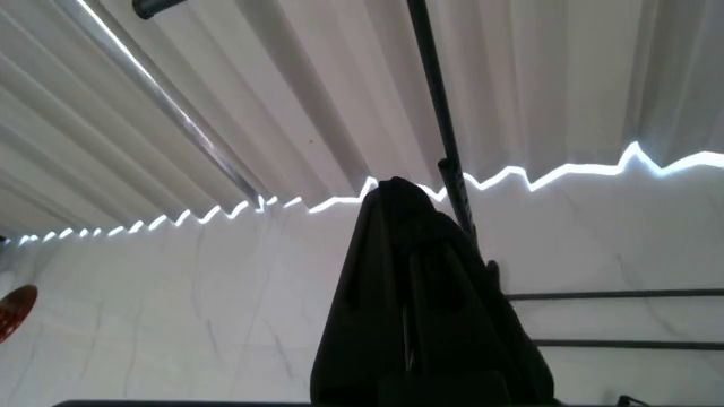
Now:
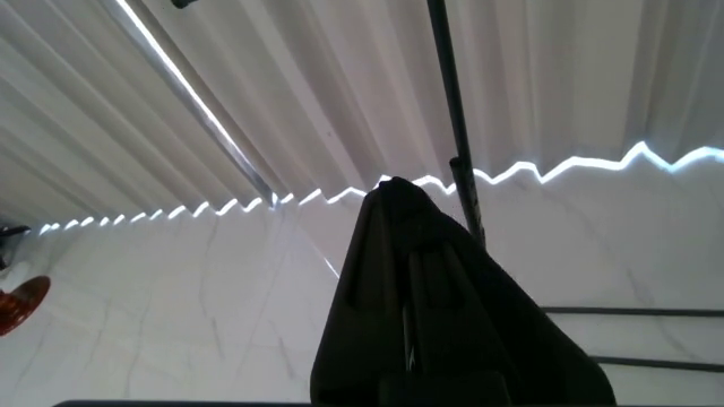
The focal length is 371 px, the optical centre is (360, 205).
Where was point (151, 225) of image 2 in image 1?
[132, 235]
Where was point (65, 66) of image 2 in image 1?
[28, 75]
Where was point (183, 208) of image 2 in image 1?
[165, 217]
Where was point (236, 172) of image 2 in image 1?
[220, 176]
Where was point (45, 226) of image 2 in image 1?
[24, 238]
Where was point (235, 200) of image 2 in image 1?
[218, 207]
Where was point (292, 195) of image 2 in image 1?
[276, 198]
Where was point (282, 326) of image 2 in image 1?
[276, 330]
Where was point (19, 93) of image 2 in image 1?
out of view
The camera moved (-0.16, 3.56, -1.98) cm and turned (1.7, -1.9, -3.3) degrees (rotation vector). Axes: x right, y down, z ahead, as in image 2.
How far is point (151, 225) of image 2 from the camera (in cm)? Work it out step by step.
In image 1: (132, 235)
Lens distortion: small
Corrected for the turn = (132, 235) rotated by (-1.7, 1.9, 3.3) degrees = (146, 233)
Shift in y = 233 - 225 = 8 px, too small to triangulate
Depth by eye ≈ 203.9 cm
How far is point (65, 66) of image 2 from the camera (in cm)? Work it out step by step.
In image 1: (28, 75)
Lens distortion: small
Corrected for the turn = (28, 75) rotated by (-1.7, 1.9, 3.3) degrees = (60, 73)
Shift in y = 73 - 66 = 7 px, too small to triangulate
Depth by eye ≈ 139.1 cm
